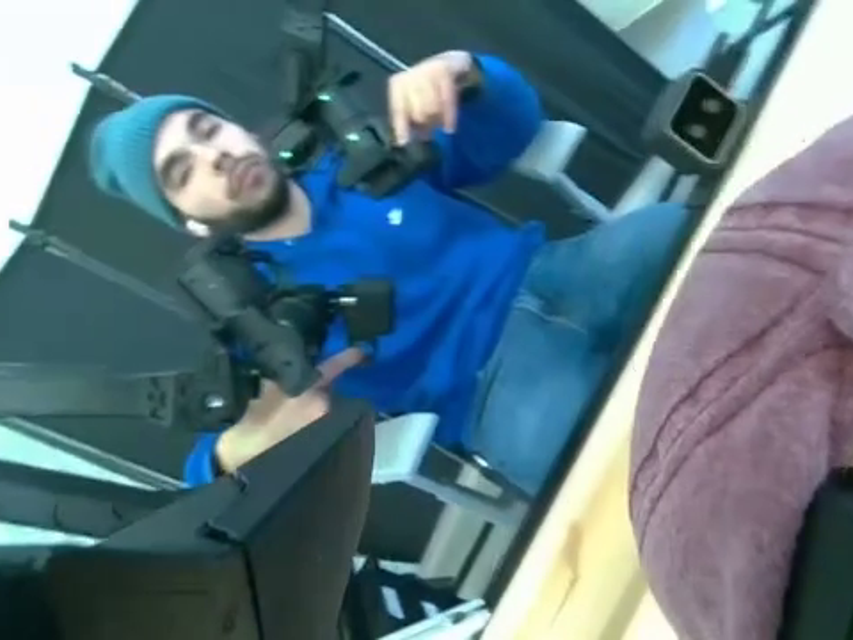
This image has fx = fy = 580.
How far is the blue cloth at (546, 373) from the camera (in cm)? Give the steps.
Physical size ~ 42.9 cm
Opposite edges: (495, 471), (631, 212)
Apparent size = sqrt((631 - 495)**2 + (471 - 212)**2) = 293 px
Distance from the camera = focal length * physical size / apparent size = 580 * 42.9 / 293 = 84.9 cm
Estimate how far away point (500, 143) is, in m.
0.884
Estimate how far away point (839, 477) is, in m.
0.071
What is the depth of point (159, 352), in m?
2.162
